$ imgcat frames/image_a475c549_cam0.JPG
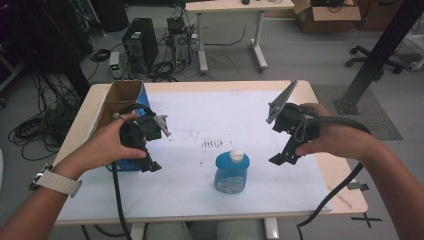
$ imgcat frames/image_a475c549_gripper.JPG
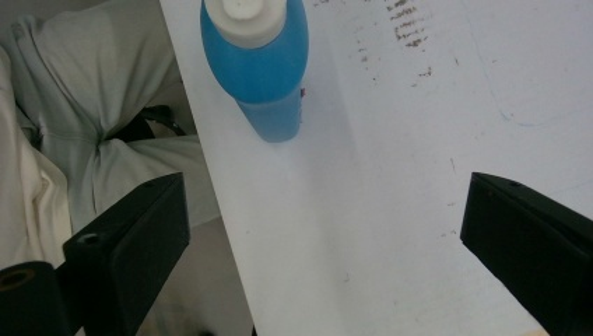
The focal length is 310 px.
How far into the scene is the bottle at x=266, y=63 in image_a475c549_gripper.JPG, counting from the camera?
139 millimeters.
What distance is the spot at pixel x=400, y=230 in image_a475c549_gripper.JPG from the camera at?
307 millimeters.
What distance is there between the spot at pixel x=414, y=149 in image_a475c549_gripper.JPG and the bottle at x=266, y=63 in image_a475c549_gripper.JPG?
220 millimeters.
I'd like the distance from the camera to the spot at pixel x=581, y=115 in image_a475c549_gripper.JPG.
313 millimeters.
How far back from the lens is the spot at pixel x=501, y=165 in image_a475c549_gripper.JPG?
311 millimeters.
